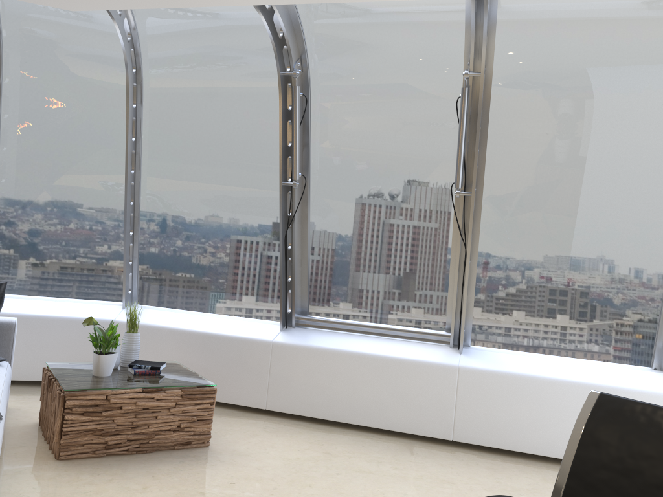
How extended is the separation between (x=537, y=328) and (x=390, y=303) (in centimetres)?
124

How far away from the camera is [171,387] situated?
377 centimetres

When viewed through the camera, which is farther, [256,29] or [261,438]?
[256,29]

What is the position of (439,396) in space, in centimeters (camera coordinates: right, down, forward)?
(84, 115, 446)

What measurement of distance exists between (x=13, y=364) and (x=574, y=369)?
4.67m

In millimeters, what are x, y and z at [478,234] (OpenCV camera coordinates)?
(1194, -113, 4653)

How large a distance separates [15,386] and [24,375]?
0.12 m

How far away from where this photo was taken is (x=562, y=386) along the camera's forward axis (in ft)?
13.9

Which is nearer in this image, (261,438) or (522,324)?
(261,438)

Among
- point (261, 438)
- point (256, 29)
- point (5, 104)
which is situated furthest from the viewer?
point (5, 104)

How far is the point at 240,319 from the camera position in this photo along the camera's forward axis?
536 cm

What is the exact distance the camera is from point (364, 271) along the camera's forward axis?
5035 mm

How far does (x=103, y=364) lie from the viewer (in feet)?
12.5

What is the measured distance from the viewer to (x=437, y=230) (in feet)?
15.7

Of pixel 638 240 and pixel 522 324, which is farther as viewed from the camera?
pixel 522 324

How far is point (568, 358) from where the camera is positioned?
469 centimetres

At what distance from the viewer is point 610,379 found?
13.9ft

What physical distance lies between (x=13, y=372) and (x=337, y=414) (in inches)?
112

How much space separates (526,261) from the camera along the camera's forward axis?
4.64 meters

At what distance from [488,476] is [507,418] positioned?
0.61 meters

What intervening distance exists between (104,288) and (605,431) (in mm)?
4963

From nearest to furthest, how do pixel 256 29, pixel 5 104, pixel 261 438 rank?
pixel 261 438
pixel 256 29
pixel 5 104

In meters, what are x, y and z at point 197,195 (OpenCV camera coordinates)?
(-1.24, -0.49, 5.32)
